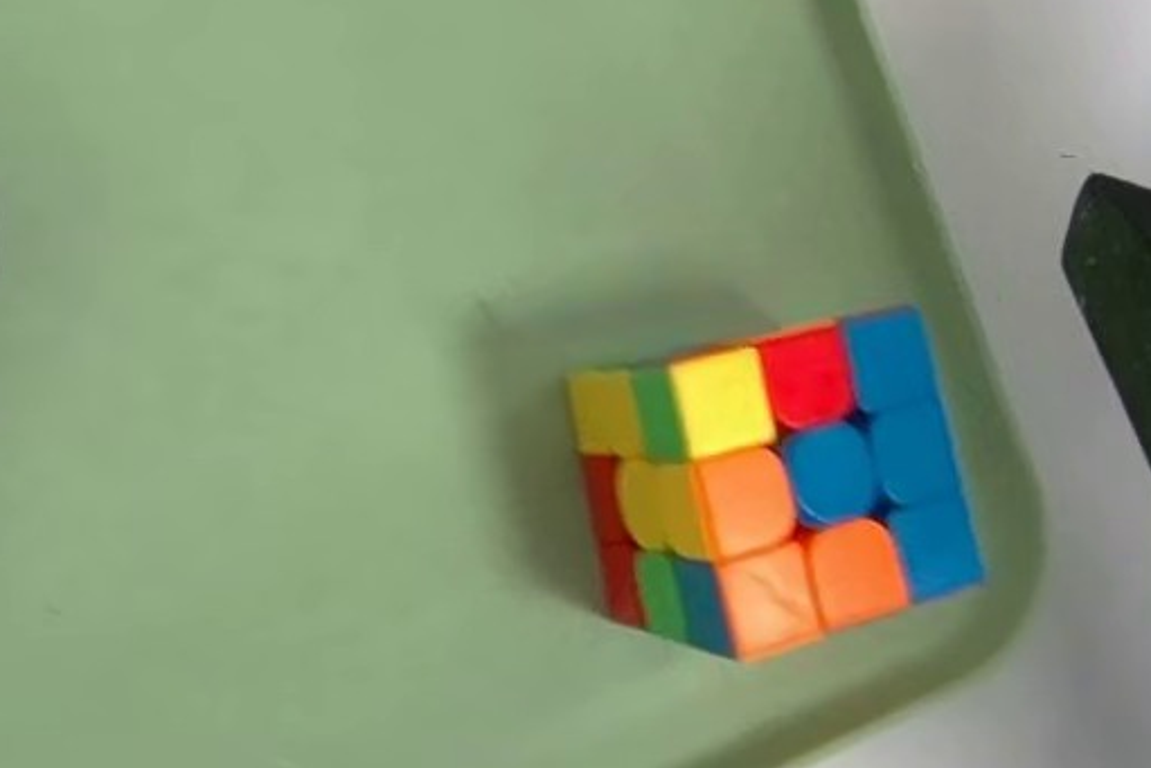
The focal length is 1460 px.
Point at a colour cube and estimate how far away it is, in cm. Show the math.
Position in the image: (766, 447)
Edge pixels: (595, 530), (954, 456)
Apparent size = √((954 - 595)² + (530 - 456)²) = 367 px
Real size ≈ 7.4 cm
Depth = focal length × real size / apparent size = 1460 × 7.4 / 367 = 29.4 cm
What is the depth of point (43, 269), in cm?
29.4
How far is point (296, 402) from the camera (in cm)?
30.4
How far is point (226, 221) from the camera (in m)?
0.30
